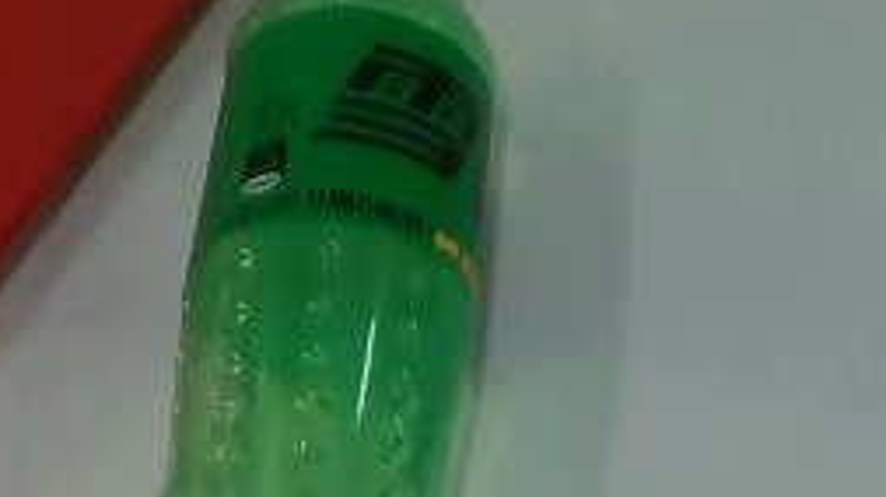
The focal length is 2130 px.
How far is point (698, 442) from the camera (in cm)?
46.3
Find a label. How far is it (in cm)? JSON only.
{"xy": [355, 117], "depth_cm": 44.9}
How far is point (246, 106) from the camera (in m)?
0.460
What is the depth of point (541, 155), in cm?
51.7
